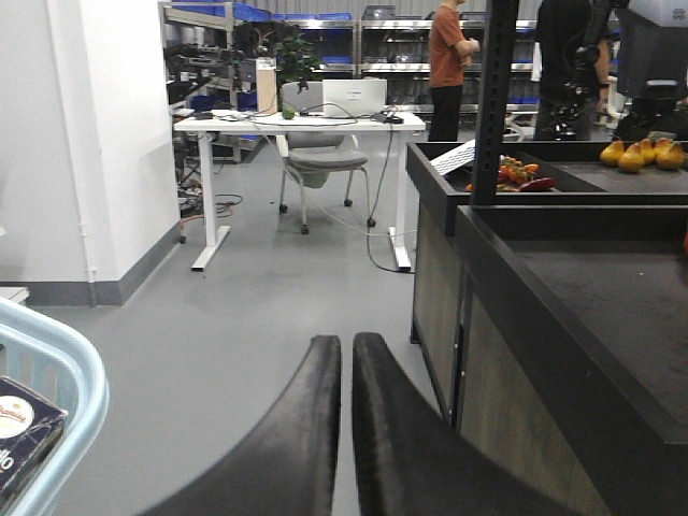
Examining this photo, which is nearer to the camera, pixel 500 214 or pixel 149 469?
pixel 500 214

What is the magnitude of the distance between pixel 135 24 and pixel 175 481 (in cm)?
202.0

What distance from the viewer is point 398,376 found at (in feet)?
0.316

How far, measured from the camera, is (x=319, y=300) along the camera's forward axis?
241.3 centimetres

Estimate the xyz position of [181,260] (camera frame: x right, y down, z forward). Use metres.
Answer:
(-0.862, 0.112, 2.883)

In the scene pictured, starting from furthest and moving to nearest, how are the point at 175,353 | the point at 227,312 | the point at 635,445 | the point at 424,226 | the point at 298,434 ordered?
the point at 227,312
the point at 175,353
the point at 424,226
the point at 635,445
the point at 298,434

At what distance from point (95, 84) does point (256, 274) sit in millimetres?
1119

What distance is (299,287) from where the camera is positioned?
2.540m

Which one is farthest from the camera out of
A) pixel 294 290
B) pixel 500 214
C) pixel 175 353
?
pixel 294 290

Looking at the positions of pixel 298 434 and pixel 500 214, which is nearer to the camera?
pixel 298 434

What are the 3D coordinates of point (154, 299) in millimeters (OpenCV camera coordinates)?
(-841, 269, 2415)

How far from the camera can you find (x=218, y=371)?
1870 mm

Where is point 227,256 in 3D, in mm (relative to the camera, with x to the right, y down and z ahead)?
(-625, 90, 2936)

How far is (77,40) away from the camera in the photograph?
6.582 ft

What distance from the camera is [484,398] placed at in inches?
41.96

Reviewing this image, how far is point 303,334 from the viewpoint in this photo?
6.914 feet

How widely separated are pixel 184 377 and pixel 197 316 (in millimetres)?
457

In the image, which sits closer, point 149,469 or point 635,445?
point 635,445

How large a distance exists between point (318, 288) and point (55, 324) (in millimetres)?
2213

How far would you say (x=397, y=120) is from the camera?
263.8cm

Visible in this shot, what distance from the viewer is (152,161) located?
2714 millimetres

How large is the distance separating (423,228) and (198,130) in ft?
4.274

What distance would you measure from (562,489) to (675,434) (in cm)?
29.2
